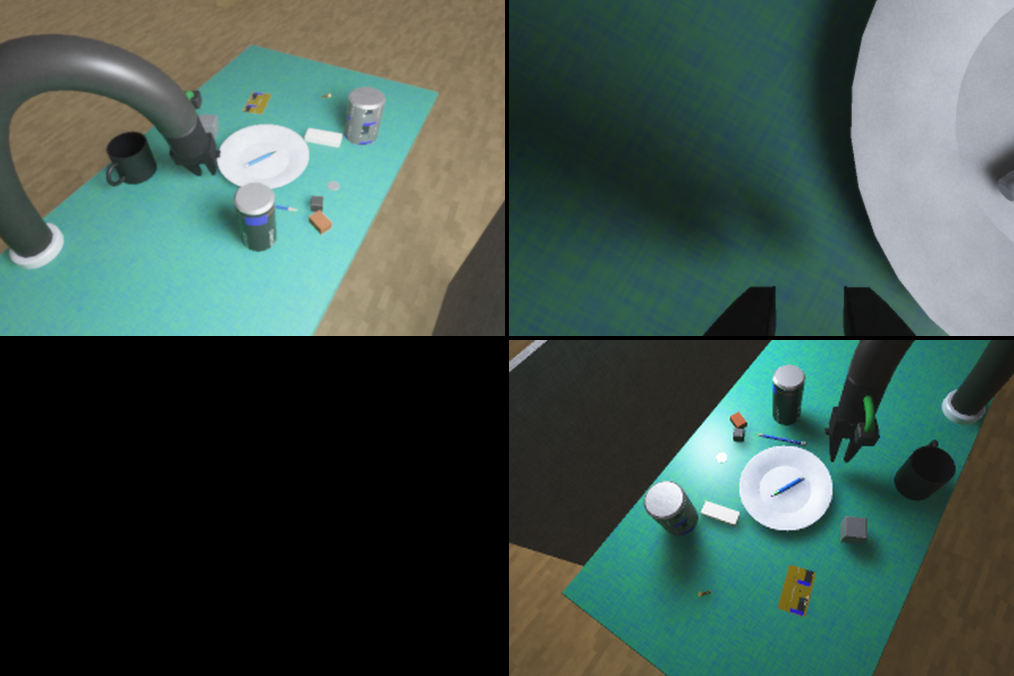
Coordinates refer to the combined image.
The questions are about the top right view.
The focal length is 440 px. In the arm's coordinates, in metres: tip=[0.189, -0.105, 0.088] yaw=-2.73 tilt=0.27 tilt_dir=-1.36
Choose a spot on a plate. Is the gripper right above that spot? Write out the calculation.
Plate: at (994, 93)
Going straight down, the gripper lands at: (805, 283)
Gap right in the image: about 0.071 m
Gap up in the image: about 0.073 m
Image right, in the arm's axes = (cos(yaw), sin(yaw)) = (cos(-2.73), sin(-2.73)) = (-0.916, -0.400)
Image up, in the arm's axes = (-sin(yaw), cos(yaw)) = (0.400, -0.916)
Move = gap right * image right + gap up * image up = 0.071 * (-0.916, -0.400) + 0.073 * (0.400, -0.916) = (-0.036, -0.095) m
New position = tip + move = (0.189, -0.105) + (-0.036, -0.095) = (0.153, -0.200) m
Distance to move = sqrt((-0.036)^2 + (-0.095)^2) = 0.102 m
Lined up (within 0.02 m)? 0.102 >= 0.02, so no
